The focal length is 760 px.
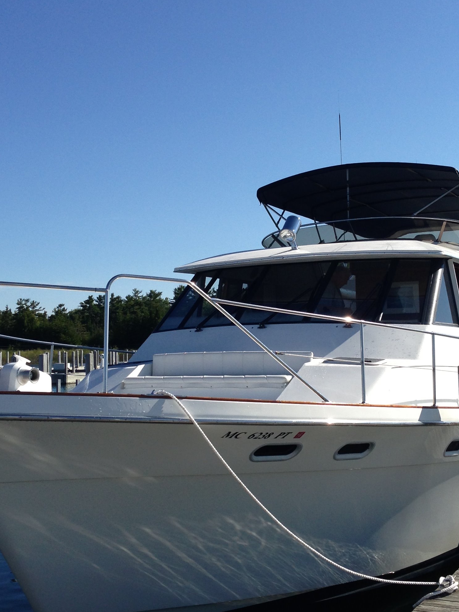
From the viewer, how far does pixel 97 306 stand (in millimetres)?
8199

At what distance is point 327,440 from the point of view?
5467 mm

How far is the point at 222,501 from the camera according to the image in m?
5.28

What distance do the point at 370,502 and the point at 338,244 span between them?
286 centimetres

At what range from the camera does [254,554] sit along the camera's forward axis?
218 inches

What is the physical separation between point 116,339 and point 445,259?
16038 millimetres

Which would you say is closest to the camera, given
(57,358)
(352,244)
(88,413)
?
(88,413)

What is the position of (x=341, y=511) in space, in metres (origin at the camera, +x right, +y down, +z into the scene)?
(0.85, 1.56, 5.76)

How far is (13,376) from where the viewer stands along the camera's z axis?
5.01m

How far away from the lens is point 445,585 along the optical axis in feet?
16.7

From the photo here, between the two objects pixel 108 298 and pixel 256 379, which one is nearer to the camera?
pixel 108 298

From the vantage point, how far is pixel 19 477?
195 inches

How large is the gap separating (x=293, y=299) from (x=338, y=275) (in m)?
0.52

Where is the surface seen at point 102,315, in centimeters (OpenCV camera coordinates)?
(-101, 8, 615)

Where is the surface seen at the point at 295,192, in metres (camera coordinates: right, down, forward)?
(0.87, -1.49, 9.91)

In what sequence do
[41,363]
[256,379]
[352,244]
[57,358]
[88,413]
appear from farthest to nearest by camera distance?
[57,358] → [41,363] → [352,244] → [256,379] → [88,413]

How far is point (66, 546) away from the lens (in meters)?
5.15

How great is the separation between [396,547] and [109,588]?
7.81 ft

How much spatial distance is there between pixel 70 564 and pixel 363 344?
10.3ft

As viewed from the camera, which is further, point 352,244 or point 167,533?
point 352,244

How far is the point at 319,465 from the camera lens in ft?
18.2

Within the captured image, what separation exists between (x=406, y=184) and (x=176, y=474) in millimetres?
5656
